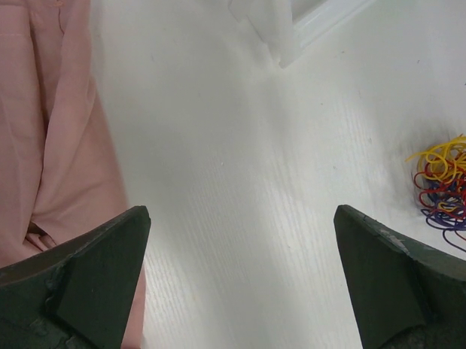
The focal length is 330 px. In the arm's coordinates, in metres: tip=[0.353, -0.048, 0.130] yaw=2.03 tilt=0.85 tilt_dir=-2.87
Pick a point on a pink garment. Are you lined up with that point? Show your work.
Pink garment: at (21, 175)
Where the gripper would land if lowered vertically: (211, 185)
Offset right in the picture ≈ -0.125 m
Offset up in the picture ≈ 0.013 m
Picture right, in the arm's axes = (cos(yaw), sin(yaw)) = (cos(2.03), sin(2.03)) = (-0.443, 0.896)
Picture up, in the arm's axes = (-sin(yaw), cos(yaw)) = (-0.896, -0.443)
Move = offset right × picture right + offset up × picture up = -0.125 × (-0.443, 0.896) + 0.013 × (-0.896, -0.443) = (0.044, -0.118) m
Target = tip + move = (0.353, -0.048) + (0.044, -0.118) = (0.397, -0.166) m
Distance to move = √(0.044² + (-0.118)²) = 0.126 m
Lined up (within 0.02 m)? 0.126 ≥ 0.02, so no
